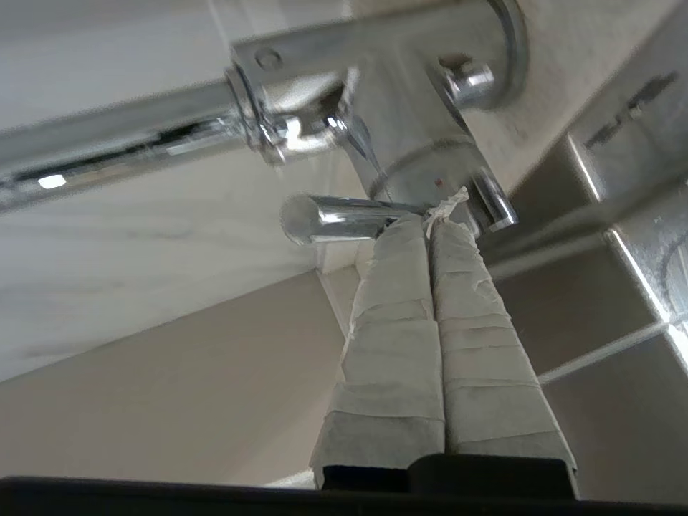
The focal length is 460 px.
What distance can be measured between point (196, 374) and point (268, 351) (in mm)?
82

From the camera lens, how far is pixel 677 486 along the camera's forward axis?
376mm

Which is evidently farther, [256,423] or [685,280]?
[256,423]

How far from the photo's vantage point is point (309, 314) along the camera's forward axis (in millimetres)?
563

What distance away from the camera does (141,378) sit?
1.699ft

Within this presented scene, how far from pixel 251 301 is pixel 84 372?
18.8cm

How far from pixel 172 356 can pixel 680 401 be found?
51.7cm

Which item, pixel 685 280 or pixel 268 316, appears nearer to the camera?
pixel 685 280

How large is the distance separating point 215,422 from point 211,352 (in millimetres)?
76

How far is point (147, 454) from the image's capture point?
498 millimetres

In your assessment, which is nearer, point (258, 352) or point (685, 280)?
point (685, 280)

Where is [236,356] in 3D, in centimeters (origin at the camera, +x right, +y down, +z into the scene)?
(-12.2, 11.3, 53.8)

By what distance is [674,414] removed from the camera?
0.398m

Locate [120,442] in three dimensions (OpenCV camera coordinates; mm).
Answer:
(-234, 194, 499)

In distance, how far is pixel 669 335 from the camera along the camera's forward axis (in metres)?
0.412

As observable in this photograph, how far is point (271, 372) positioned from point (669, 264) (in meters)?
0.420

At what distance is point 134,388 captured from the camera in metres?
0.515

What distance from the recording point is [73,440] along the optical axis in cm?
49.8

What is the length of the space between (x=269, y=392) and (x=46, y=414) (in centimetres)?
22.7

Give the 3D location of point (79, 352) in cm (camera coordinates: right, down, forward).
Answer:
(-28.4, 10.3, 51.8)

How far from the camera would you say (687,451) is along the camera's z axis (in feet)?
1.266
